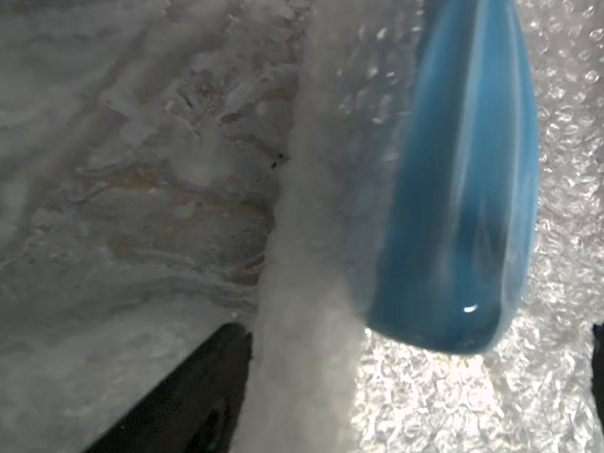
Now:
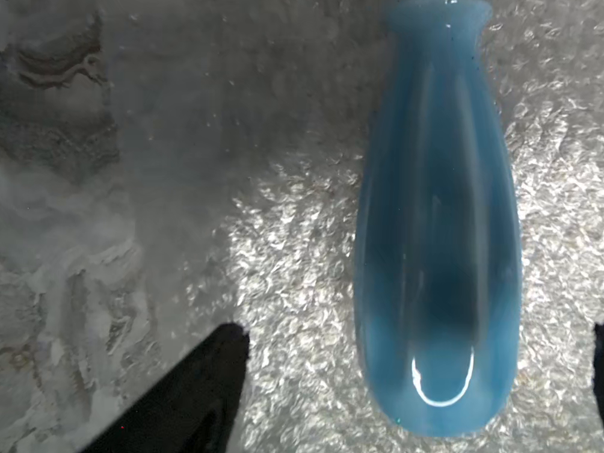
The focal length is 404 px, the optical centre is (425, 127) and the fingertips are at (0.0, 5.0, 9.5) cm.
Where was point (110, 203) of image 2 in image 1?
[27, 56]
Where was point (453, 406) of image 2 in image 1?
[475, 315]
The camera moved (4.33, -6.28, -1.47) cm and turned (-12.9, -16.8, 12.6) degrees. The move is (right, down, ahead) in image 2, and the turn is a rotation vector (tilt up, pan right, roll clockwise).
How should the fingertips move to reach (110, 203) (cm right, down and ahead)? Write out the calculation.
Same point in image 1: (27, 56)
Lens distortion: small
Corrected for the turn = (27, 56) rotated by (12.9, 16.8, -12.6) degrees = (189, 47)
Shift in y = 47 − 203 = -156 px
Pixels from centre = 47 − 127 = -80 px
Depth = (focal length × move down − pixels from centre × move ahead) ÷ shift = (404 × (-6.28) − (-80) × (-1.47)) ÷ (-156) = (-2537.12 − 117.6) ÷ (-156) = -2654.72 ÷ (-156) = 17.0 cm
Right of the camera ≈ -13.2 cm
Down from the camera ≈ 3.0 cm
Offset = (right, down, depth) − fingertips = (-13.2, 3.0, 17.0) − (0.0, 5.0, 9.5) = (-13.2, -2.0, 7.5) cm
If I closed now, would that point be between the fingertips? no
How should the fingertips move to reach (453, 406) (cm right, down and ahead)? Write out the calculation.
Same point in image 1: (475, 315)
Lens distortion: small
Corrected for the turn = (475, 315) rotated by (12.9, 16.8, -12.6) degrees = (627, 197)
Shift in y = 197 − 406 = -209 px
Pixels from centre = 197 − 127 = 70 px
Depth = (focal length × move down − pixels from centre × move ahead) ÷ shift = (404 × (-6.28) − 70 × (-1.47)) ÷ (-209) = (-2537.12 − (-102.9)) ÷ (-209) = -2434.22 ÷ (-209) = 11.6 cm
Right of the camera ≈ 0.8 cm
Down from the camera ≈ 7.5 cm
Offset = (right, down, depth) − fingertips = (0.8, 7.5, 11.6) − (0.0, 5.0, 9.5) = (0.8, 2.5, 2.1) cm
If I closed now, would that point be between the fingertips? no
